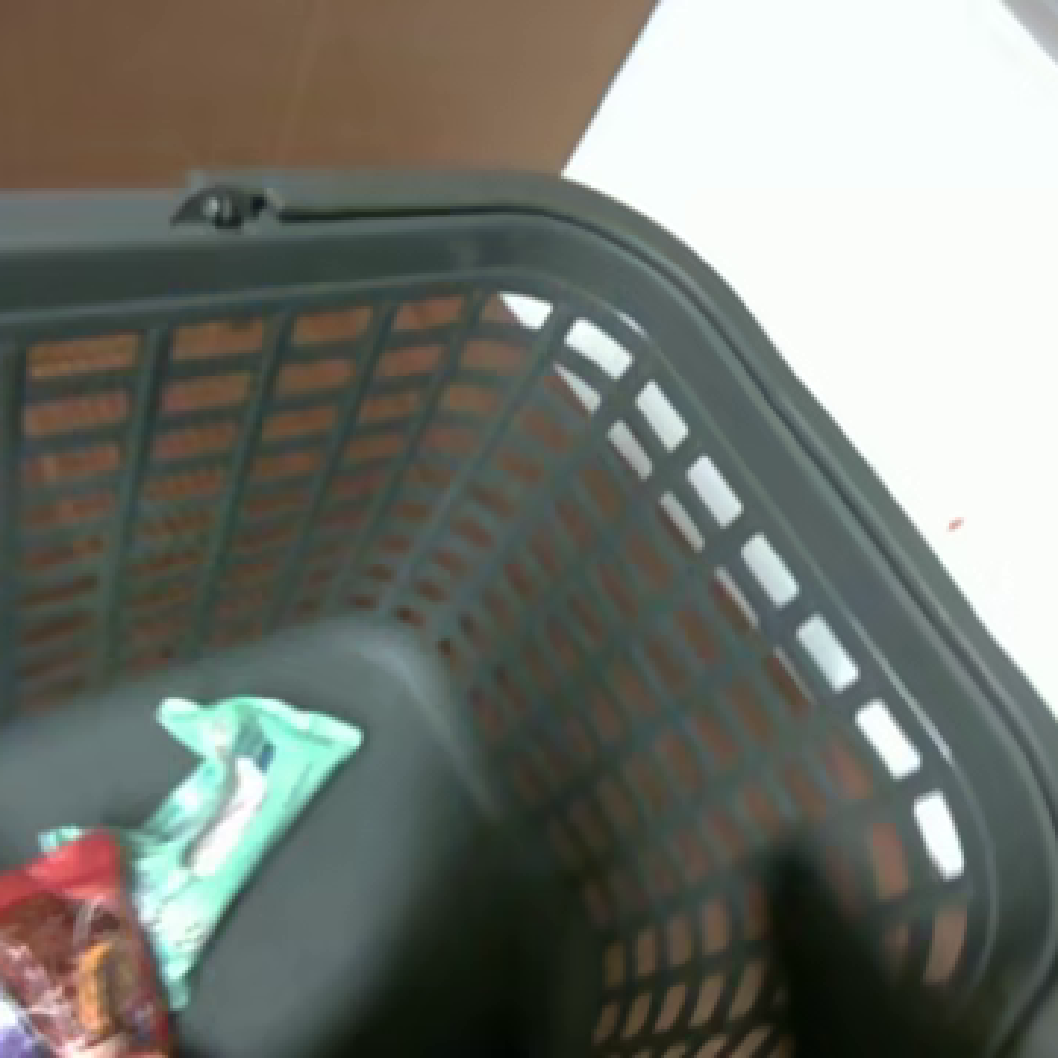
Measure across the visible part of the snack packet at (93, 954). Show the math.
Physical size ≈ 4.7 cm
Edges: (1, 981), (145, 939)
Size in the image = sqrt((145 - 1)^2 + (981 - 939)^2) = 150 px
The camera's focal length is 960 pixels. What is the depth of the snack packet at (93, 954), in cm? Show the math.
Depth = focal length * physical size / size in the image = 960 * 4.7 / 150 = 30.1 cm
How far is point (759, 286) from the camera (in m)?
0.603
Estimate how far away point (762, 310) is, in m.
0.609
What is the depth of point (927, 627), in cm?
30.3
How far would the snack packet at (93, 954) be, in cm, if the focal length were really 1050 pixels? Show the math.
Depth = focal length * physical size / size in the image = 1050 * 4.7 / 150 = 32.9 cm
